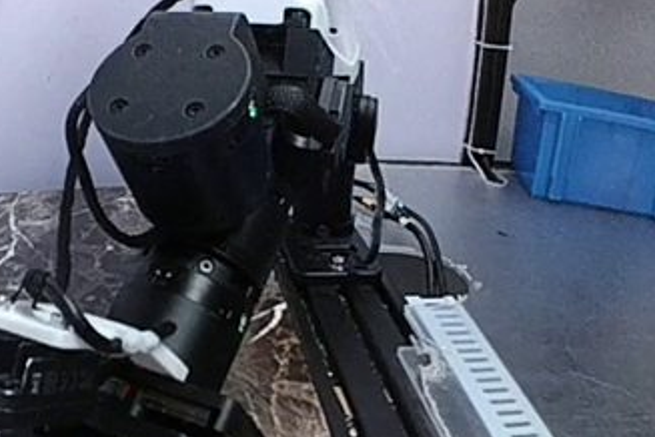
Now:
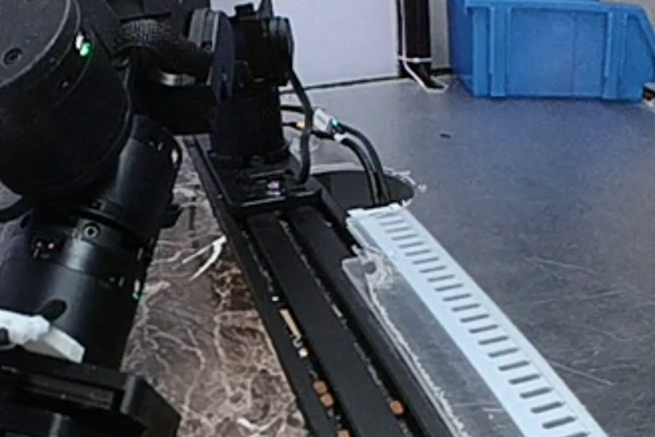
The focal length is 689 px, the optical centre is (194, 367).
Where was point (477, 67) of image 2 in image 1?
[540, 168]
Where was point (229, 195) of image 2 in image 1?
[293, 261]
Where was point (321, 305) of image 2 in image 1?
[373, 388]
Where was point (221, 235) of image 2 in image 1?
[282, 301]
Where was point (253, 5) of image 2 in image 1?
[350, 78]
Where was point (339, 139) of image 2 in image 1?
[404, 222]
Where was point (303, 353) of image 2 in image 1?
[353, 434]
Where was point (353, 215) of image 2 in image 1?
[410, 302]
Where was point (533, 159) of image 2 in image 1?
[583, 270]
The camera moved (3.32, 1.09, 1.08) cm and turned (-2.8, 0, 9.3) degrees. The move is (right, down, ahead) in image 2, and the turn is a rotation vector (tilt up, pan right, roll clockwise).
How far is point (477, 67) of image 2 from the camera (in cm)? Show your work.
In image 1: (540, 168)
Lens distortion: too large to triangulate
Depth ~ 63.1 cm
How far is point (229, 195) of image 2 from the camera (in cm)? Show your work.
In image 1: (293, 261)
Lens distortion: small
With the camera's turn undone = (293, 261) rotated by (2.8, 0, -9.3) degrees = (273, 212)
Disparity in x = 273 - 229 = 44 px
Pixels from centre = 273 - 194 = 79 px
Depth = (focal length * move right - pixels from centre * move ahead) / disparity = (689 * 3.32 - 79 * 1.08) / 44 = (2287.48 - 85.32) / 44 = 2202.16 / 44 = 50.0 cm
